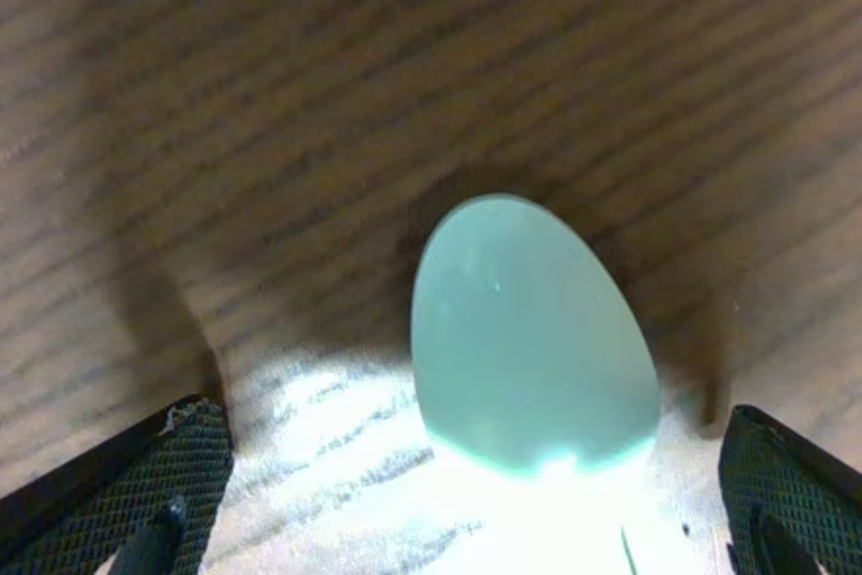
[request] How much lateral travel brings the tool tip in line with the white spoon at pixel (532, 333)? Reply in plain English.
[reply] The arm's lateral step to align the jaws with the white spoon at pixel (532, 333) is 10 millimetres right.
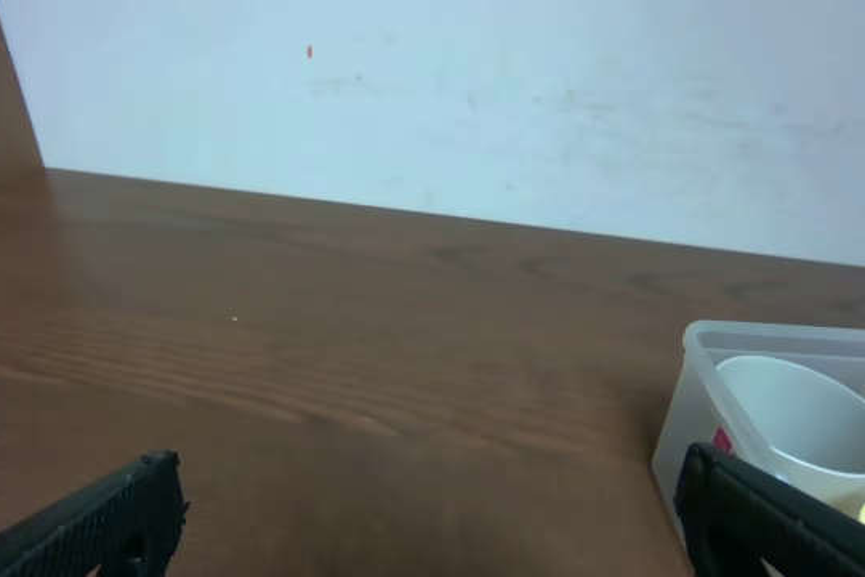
[request] How much lateral travel brings the tool tip in line with the grey cup at pixel (801, 425)? Reply in plain English.
[reply] The arm's lateral step to align the jaws with the grey cup at pixel (801, 425) is 196 millimetres right.
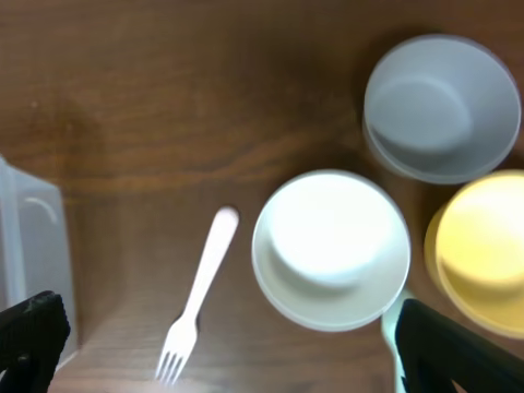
[request] How much lateral travel brings the tool tip in line with the grey bowl at pixel (442, 105)? Reply in plain English.
[reply] The arm's lateral step to align the jaws with the grey bowl at pixel (442, 105) is 195 millimetres right.
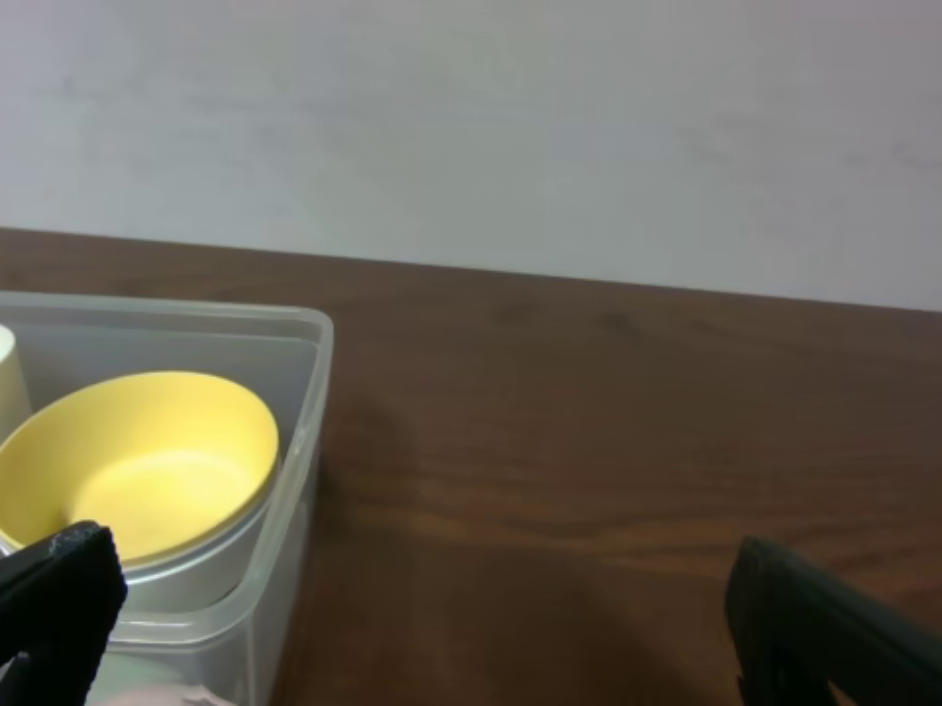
[request] How much lateral travel brings the tool tip in line with the container at pixel (307, 424)? Reply in plain English.
[reply] The arm's lateral step to align the jaws with the container at pixel (307, 424) is 43 millimetres left.
